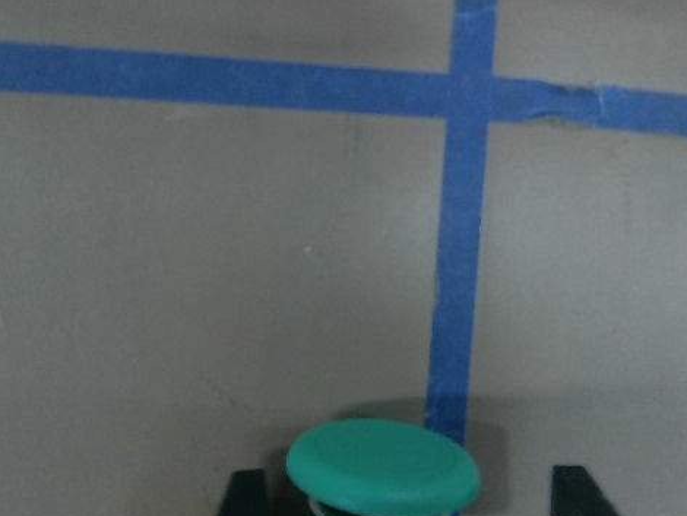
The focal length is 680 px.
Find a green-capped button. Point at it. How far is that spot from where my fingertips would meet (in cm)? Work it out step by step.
Where the fingertips would meet: at (405, 500), depth ≈ 16.0 cm
Green-capped button: at (383, 469), depth ≈ 12.9 cm
Ahead = object depth - fingertip depth = 12.9 - 16.0 = -3.1 cm
Right of the fingertips ≈ -0.7 cm
Down from the fingertips ≈ -1.7 cm
Distance = √(ahead² + right² + down²) = √((-3.1)² + (-0.7)² + (-1.7)²) = 3.6 cm
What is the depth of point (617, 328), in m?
0.165
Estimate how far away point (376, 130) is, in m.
0.152
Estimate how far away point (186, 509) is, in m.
0.153
